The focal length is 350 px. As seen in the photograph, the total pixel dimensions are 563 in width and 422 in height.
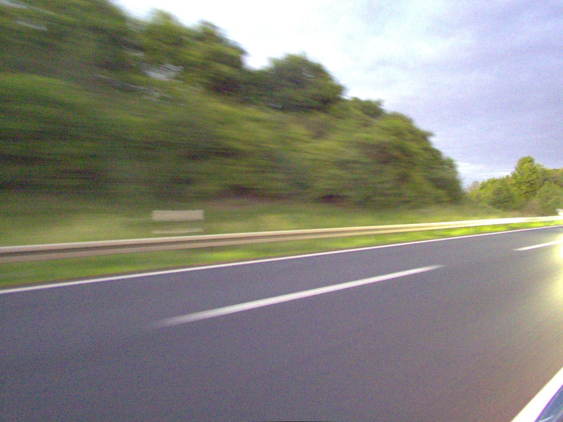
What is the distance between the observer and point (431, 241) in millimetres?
14256

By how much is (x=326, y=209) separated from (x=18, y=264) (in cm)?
1366

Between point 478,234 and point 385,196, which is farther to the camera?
point 385,196

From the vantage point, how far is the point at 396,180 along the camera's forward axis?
2326 cm

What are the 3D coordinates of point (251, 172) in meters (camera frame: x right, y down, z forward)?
(-1.41, -1.75, 16.72)

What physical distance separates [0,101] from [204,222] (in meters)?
7.43

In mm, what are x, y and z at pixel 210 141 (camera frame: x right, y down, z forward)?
(-3230, -3061, 16064)

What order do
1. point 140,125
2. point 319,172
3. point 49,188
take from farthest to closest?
point 319,172, point 140,125, point 49,188

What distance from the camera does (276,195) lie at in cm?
1759

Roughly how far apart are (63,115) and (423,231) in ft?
53.7

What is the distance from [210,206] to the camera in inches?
606

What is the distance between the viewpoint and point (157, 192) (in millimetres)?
14581

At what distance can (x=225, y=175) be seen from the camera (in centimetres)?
1594

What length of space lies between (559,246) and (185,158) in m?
15.4

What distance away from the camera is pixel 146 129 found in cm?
1423

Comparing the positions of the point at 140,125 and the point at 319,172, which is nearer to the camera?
the point at 140,125

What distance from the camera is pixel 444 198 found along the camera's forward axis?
27.7 meters

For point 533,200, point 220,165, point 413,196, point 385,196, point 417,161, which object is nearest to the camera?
point 220,165

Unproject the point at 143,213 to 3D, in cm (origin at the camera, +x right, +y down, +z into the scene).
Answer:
(-505, 8, 1309)

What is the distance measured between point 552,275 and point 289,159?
40.9 ft

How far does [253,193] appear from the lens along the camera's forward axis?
17.8 meters

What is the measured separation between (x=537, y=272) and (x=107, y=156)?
14.2 m

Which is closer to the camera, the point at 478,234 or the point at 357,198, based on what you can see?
the point at 478,234
